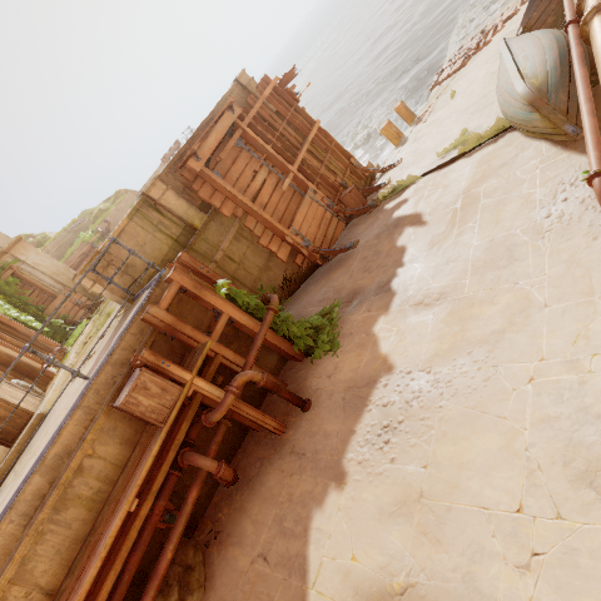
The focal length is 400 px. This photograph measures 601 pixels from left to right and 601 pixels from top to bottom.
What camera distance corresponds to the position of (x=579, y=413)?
3.94 meters

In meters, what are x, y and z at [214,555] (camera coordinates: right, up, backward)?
(-1.15, -3.41, -5.79)

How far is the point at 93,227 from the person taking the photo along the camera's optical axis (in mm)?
27666

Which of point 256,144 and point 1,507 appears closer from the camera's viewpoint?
point 1,507

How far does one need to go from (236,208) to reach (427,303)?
5711 millimetres

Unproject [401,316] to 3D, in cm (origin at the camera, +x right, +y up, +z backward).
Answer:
(175, -24, -693)

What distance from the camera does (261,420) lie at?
6.48 metres

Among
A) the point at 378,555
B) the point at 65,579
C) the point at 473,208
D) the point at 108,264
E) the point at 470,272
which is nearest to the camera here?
the point at 378,555

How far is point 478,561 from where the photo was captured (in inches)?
149

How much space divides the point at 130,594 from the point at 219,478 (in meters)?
1.66

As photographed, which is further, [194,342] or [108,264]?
[108,264]

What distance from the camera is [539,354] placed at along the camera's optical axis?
4.69 meters

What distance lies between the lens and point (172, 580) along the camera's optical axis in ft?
18.3

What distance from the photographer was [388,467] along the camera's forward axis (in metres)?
5.08

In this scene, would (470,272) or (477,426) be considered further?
(470,272)

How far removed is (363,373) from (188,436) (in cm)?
286

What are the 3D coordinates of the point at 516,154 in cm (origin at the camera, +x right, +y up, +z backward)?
(421, 286, -749)

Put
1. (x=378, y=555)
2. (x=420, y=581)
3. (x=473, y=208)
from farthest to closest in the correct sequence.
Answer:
(x=473, y=208) > (x=378, y=555) > (x=420, y=581)

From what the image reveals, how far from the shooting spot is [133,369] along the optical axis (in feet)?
19.8

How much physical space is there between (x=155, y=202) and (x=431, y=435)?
24.5 ft

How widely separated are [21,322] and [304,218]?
1289cm

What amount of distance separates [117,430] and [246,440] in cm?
206

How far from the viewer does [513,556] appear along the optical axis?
3605 mm
